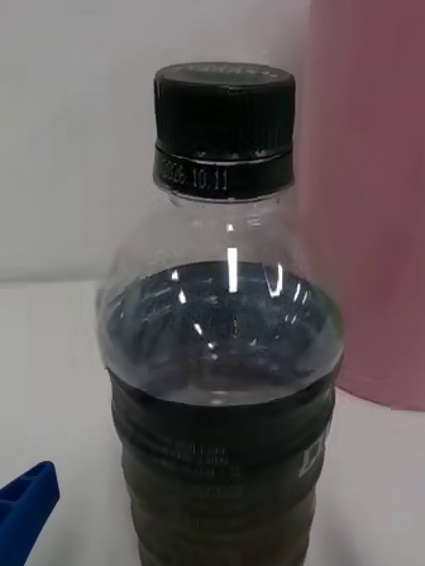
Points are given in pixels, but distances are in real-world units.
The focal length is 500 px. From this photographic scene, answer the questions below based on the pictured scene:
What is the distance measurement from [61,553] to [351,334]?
17.1 cm

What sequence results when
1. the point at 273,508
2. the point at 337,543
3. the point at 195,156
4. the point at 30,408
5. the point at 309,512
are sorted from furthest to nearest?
the point at 30,408, the point at 337,543, the point at 309,512, the point at 273,508, the point at 195,156

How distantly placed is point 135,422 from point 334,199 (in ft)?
0.51

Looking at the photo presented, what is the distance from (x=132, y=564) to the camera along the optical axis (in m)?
0.19

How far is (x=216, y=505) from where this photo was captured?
0.431ft

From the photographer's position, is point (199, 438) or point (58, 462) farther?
point (58, 462)

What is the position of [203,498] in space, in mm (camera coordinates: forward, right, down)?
(130, -3, 58)

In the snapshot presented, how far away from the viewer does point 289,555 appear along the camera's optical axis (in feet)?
0.53

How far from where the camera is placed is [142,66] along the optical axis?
0.33m

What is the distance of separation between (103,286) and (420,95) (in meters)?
0.26

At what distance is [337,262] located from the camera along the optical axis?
0.820ft

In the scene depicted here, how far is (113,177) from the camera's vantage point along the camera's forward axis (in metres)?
0.36

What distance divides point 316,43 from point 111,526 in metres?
0.23

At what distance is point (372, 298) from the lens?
242 mm

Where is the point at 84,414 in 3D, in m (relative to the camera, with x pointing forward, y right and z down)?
(0.267, -0.069, 0.071)

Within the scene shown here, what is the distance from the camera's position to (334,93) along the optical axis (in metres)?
0.22

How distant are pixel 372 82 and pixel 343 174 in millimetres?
41

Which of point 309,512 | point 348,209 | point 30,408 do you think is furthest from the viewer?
point 30,408

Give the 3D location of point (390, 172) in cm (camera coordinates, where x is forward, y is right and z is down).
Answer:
(21.1, 7.6, -4.7)

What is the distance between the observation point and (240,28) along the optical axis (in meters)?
0.32

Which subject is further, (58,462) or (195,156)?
(58,462)

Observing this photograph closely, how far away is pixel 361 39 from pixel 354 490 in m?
0.19
